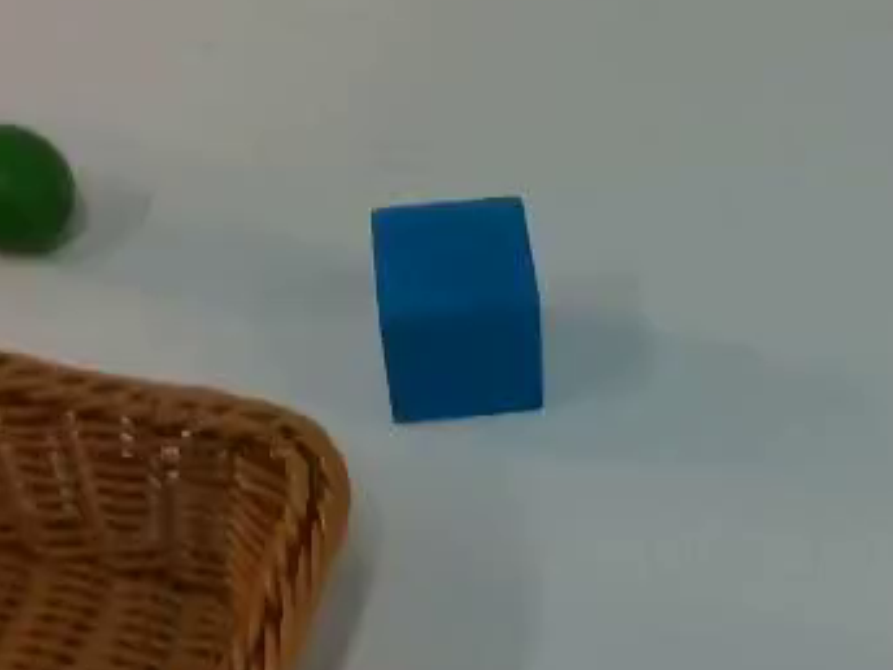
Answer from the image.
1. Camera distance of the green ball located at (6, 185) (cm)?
52.8 cm.
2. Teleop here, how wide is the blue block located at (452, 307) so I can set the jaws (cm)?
4.9 cm.
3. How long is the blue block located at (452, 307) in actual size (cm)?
7.0 cm.
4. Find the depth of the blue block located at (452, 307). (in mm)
479 mm.
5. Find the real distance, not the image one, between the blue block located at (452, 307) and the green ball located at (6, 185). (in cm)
16.7 cm.
